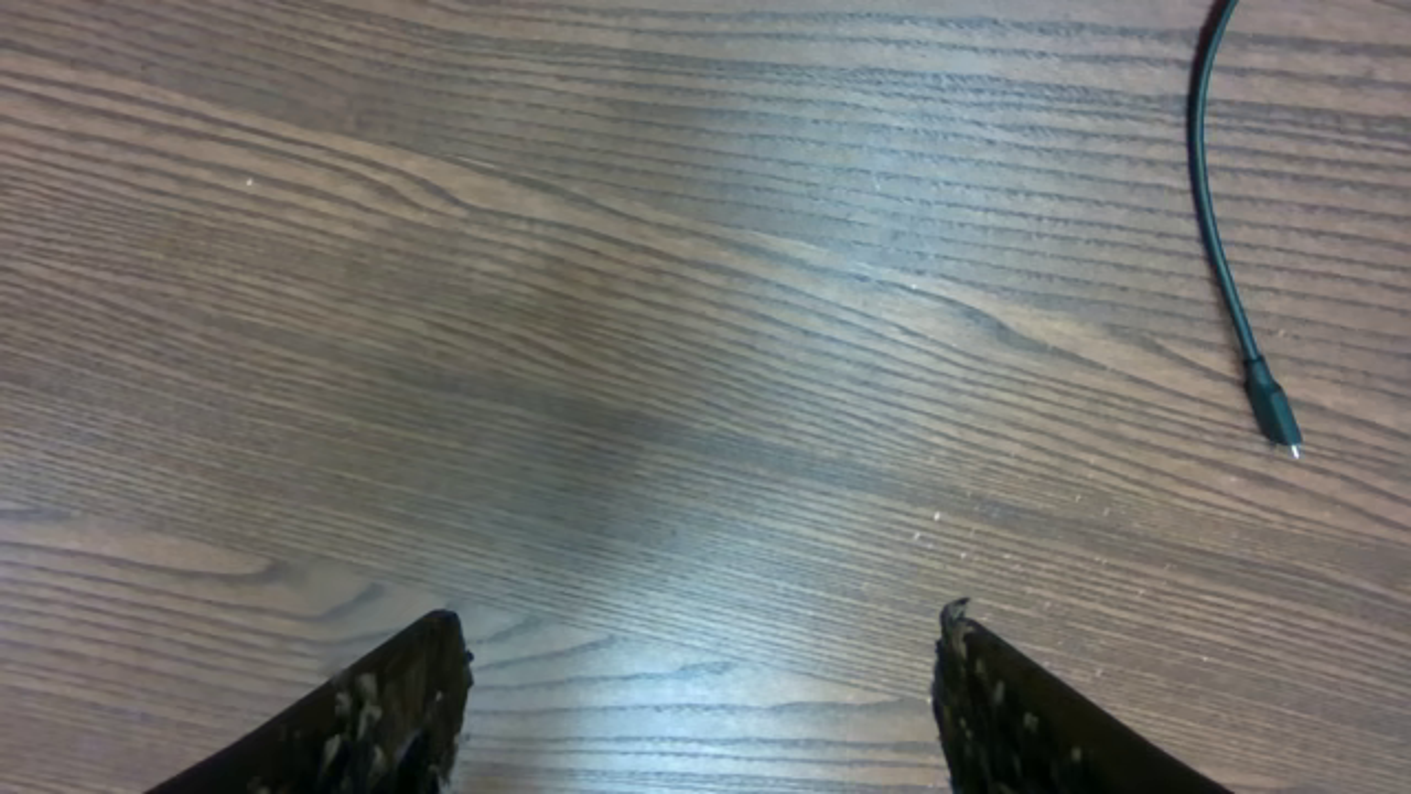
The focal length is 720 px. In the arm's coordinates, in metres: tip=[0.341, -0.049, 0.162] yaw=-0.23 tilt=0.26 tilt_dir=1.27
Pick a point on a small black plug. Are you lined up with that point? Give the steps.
Small black plug: at (1271, 406)
Going straight down, the gripper lands at: (695, 398)
Offset right in the picture ≈ 0.212 m
Offset up in the picture ≈ 0.000 m
Picture right, in the arm's axes = (cos(yaw), sin(yaw)) = (cos(-0.23), sin(-0.23)) = (0.974, -0.228)
Picture up, in the arm's axes = (-sin(yaw), cos(yaw)) = (0.228, 0.974)
Move = offset right * picture right + offset up * picture up = 0.212 * (0.974, -0.228) + 0.000 * (0.228, 0.974) = (0.206, -0.048) m
Target = tip + move = (0.341, -0.049) + (0.206, -0.048) = (0.547, -0.097) m
Distance to move = sqrt(0.206^2 + (-0.048)^2) = 0.212 m
Lined up (within 0.02 m)? 0.212 >= 0.02, so no
